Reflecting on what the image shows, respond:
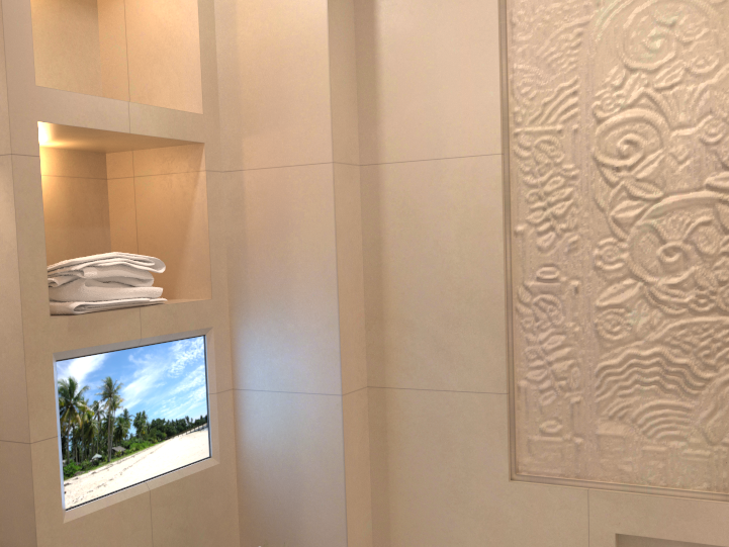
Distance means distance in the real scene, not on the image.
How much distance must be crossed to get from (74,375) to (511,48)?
4.55ft

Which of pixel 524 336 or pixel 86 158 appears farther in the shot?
pixel 86 158

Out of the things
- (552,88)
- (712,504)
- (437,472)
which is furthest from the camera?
(437,472)

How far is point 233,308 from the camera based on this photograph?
8.63 ft

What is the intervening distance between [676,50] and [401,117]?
2.39 ft

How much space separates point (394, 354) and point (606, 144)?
0.81 m

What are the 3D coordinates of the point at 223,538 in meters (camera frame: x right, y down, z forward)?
(-0.41, 0.78, 2.59)

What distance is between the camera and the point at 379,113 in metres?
2.54

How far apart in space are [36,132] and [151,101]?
657 millimetres

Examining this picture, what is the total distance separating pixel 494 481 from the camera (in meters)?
2.43

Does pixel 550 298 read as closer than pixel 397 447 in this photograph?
Yes

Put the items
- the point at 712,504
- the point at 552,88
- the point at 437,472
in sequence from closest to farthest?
1. the point at 712,504
2. the point at 552,88
3. the point at 437,472

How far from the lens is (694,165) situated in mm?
2192

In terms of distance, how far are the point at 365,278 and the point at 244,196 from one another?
0.42 metres

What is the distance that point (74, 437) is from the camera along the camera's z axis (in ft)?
6.93

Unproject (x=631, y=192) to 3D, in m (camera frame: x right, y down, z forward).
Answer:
(0.66, -0.20, 2.26)

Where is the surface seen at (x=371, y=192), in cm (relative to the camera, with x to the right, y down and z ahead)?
(2, -23, 257)

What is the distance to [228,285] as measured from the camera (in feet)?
8.64

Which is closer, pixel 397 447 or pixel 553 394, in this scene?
pixel 553 394

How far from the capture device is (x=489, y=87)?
2391mm

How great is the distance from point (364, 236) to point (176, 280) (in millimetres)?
569

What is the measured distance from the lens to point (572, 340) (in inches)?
92.3

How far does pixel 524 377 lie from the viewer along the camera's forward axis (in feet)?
7.91
